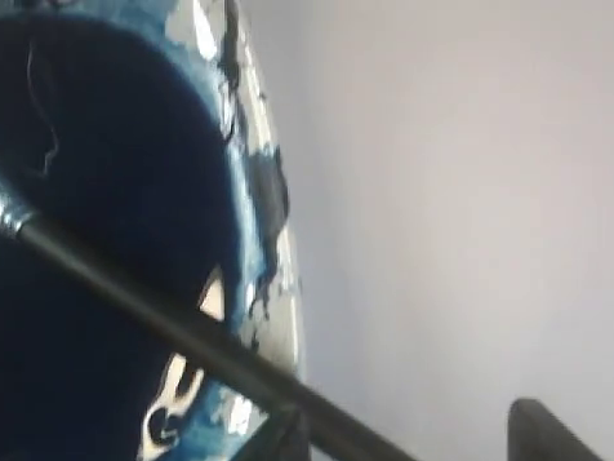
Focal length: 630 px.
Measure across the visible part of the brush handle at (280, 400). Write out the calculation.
Physical span ~ 1.0 cm
Edge pixels: (272, 412), (295, 379)
Span in the image = sqrt((295 - 272)**2 + (412 - 379)**2) = 40 px
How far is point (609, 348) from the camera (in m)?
0.185
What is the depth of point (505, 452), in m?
0.102
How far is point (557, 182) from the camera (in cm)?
20.1
